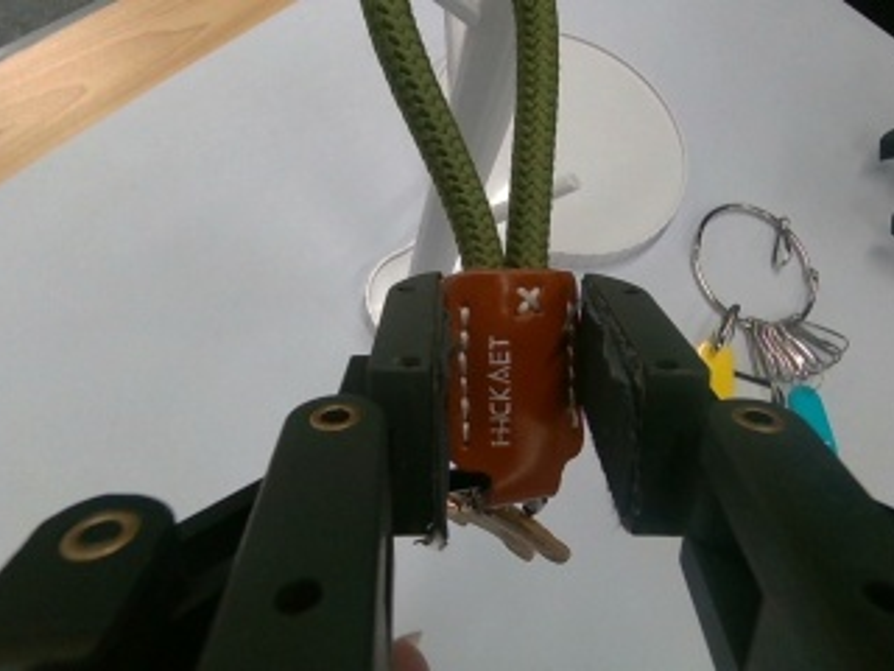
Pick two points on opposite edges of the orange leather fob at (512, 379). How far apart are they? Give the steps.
Physical size ≈ 3.8 cm
Opposite edges: (508, 273), (518, 502)
Size in the image = √((518 - 508)² + (502 - 273)²) = 229 px
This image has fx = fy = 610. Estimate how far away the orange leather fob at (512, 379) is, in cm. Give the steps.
Distance from the camera = focal length · physical size / size in the image = 610 · 3.8 / 229 = 10.1 cm
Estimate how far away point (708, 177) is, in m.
0.401
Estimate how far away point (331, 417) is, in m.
0.078
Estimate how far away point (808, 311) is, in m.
0.375
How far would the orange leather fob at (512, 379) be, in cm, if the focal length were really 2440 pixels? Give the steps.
Distance from the camera = focal length · physical size / size in the image = 2440 · 3.8 / 229 = 40.5 cm
